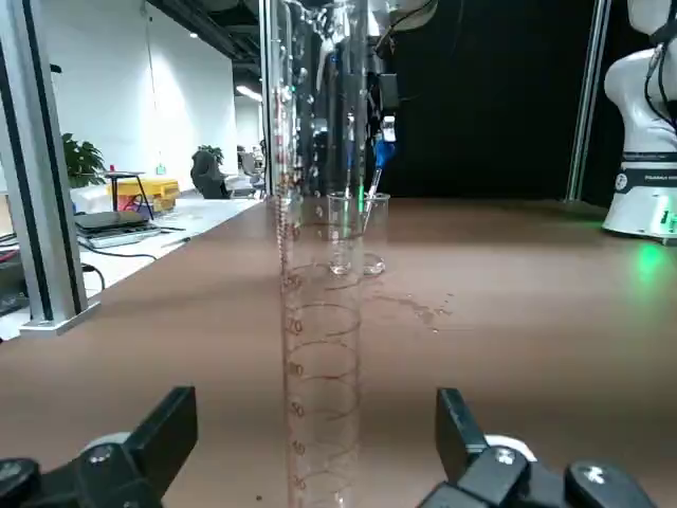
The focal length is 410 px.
(1) Work out how far the tube seen at x=322, y=318 is from the camera's viewpoint. Tell me briefly.
Solution: 14.2 centimeters from the camera.
(2) How much distance lies between pixel x=248, y=352 and the tube seen at x=322, y=318, point to point? Tell me briefly.
Solution: Close to 27.6 centimeters.
(3) Check which of pixel x=248, y=352 and pixel x=524, y=294 is farther from the camera. Tell me briefly.
Solution: Pixel x=524, y=294 is the farther one.
(4) How far off is pixel x=99, y=404 from whoever took this picture? Tell me briefly.
Solution: I'd estimate 31.5 centimeters.
(5) Roughly how far is pixel x=99, y=404 from pixel x=75, y=302 in the actual scene? Tell me briefly.
Solution: roughly 19.0 centimeters
(6) What's the distance to pixel x=573, y=450 from the camera position? Tell me briefly.
Solution: Estimated at 27.1 centimeters.
